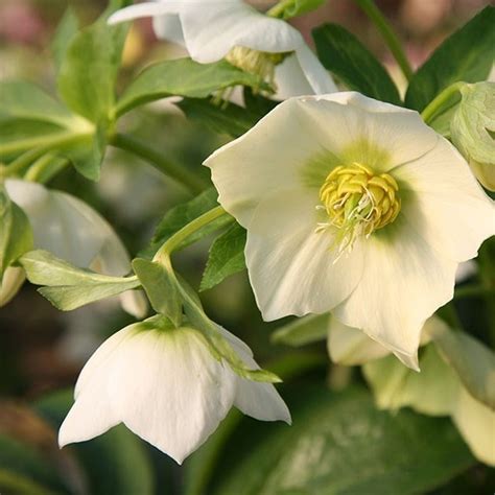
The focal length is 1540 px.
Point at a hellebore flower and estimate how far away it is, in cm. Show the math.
Location: (165, 387)
Edges: (75, 390), (274, 387)
Span in pixels = √((274 - 75)² + (390 - 387)²) = 199 px
Actual span ≈ 4.4 cm
Distance from the camera = focal length · actual span / span in pixels = 1540 · 4.4 / 199 = 34.1 cm
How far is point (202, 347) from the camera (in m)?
0.35
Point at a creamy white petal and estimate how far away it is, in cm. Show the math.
Location: (398, 289)
Edges: (383, 345), (415, 230)
Span in pixels = √((415 - 383)² + (345 - 230)²) = 119 px
Actual span ≈ 2.8 cm
Distance from the camera = focal length · actual span / span in pixels = 1540 · 2.8 / 119 = 36.2 cm
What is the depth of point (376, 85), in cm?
40.3
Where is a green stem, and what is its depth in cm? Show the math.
Location: (160, 162)
Edges: (113, 136), (205, 188)
Span in pixels = √((205 - 113)² + (188 - 136)²) = 106 px
Actual span ≈ 3.0 cm
Distance from the camera = focal length · actual span / span in pixels = 1540 · 3.0 / 106 = 43.6 cm
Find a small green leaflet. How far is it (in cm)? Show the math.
Location: (71, 281)
Edges: (21, 264), (138, 286)
Span in pixels = √((138 - 21)² + (286 - 264)²) = 119 px
Actual span ≈ 2.7 cm
Distance from the camera = focal length · actual span / span in pixels = 1540 · 2.7 / 119 = 34.9 cm
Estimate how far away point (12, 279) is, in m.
0.39
